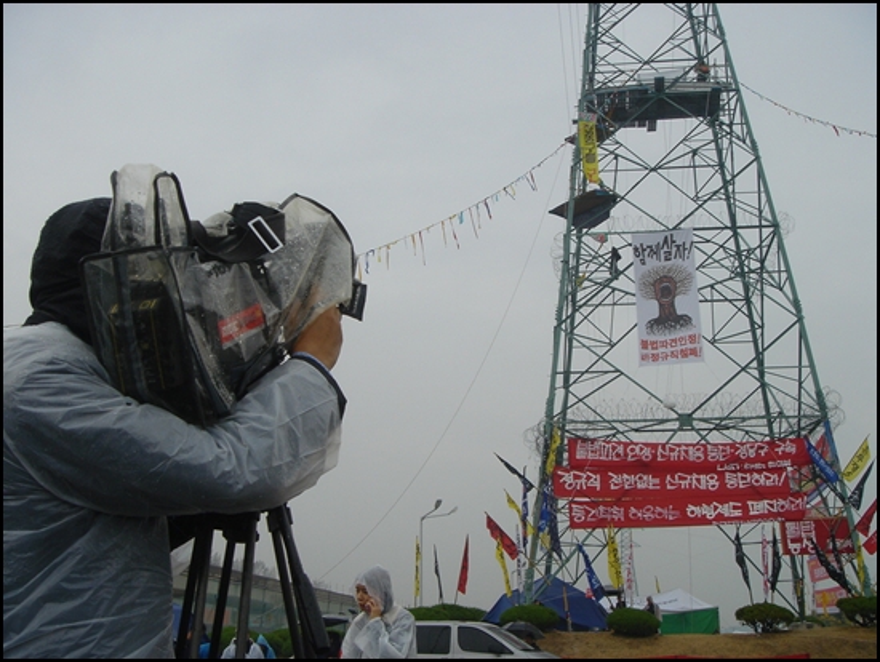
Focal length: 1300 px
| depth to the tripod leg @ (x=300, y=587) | 336.8 cm |
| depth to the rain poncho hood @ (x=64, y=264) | 317.0 cm |
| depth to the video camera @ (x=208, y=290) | 310.0 cm |
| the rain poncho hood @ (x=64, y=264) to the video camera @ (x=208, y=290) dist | 37.7 cm |
